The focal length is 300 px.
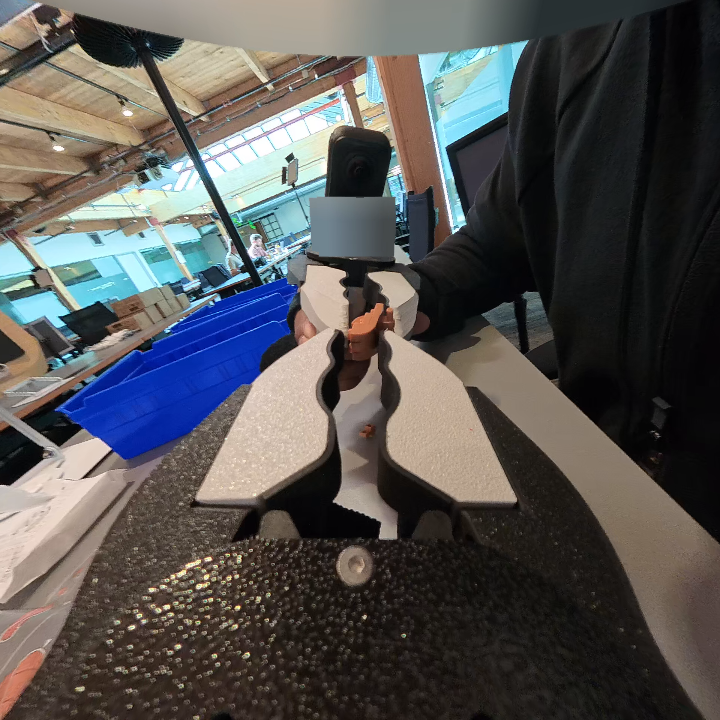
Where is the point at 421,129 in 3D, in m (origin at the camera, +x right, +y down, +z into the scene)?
(0.303, -1.132, 1.484)

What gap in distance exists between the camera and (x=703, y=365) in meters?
0.15

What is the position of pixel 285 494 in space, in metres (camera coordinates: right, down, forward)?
(-0.016, 0.029, 0.064)

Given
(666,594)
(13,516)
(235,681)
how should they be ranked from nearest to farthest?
(235,681) < (666,594) < (13,516)

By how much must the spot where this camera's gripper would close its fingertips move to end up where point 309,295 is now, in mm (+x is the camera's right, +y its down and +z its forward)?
(-28, -26, 29)

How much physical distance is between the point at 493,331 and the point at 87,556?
47.7 cm

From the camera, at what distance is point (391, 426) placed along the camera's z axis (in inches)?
3.14

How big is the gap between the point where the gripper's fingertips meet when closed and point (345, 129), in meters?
0.16

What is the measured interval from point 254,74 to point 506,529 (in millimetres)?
6667

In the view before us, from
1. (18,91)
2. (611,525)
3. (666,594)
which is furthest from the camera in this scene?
(18,91)

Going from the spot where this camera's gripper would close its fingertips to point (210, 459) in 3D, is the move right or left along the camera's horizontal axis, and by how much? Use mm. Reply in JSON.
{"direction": "left", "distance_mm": 34}

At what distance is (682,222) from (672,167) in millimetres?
27

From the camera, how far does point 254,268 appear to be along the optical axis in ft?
5.14

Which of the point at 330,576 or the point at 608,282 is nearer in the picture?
the point at 330,576

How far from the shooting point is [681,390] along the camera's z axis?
6.39 inches

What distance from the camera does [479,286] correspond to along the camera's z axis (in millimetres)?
381

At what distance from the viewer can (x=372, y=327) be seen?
131mm

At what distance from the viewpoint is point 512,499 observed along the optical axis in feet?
0.21

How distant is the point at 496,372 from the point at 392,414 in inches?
10.10

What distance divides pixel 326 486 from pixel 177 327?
2.717 ft

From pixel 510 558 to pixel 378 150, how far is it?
9.44 inches

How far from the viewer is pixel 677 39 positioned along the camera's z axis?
0.14m

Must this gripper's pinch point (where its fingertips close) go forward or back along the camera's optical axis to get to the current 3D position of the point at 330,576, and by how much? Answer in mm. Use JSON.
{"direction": "back", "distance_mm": 95}

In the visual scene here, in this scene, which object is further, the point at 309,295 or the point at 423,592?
the point at 309,295

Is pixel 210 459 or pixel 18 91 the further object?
pixel 18 91

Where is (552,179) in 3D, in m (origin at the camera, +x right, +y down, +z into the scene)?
(0.162, -0.152, 0.255)

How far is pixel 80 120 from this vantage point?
13.402 feet
